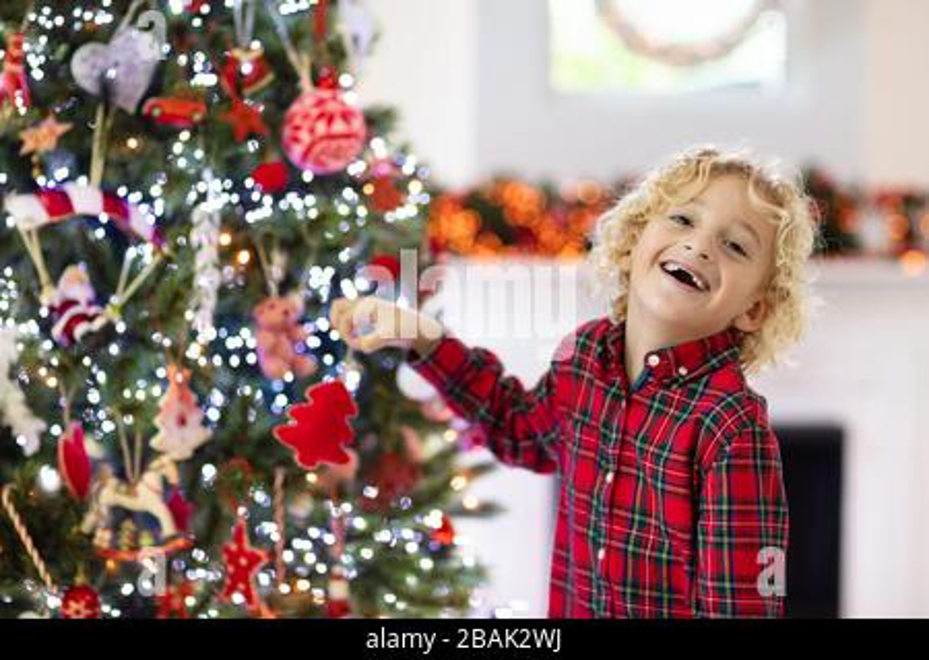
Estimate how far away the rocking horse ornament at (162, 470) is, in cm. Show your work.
Edges: (186, 368), (124, 560)
Physical size: about 20.0 cm
Apparent size = sqrt((186 - 124)^2 + (560 - 368)^2) = 202 px
Focal length: about 2420 px
Depth = focal length * physical size / apparent size = 2420 * 20.0 / 202 = 239.6 cm
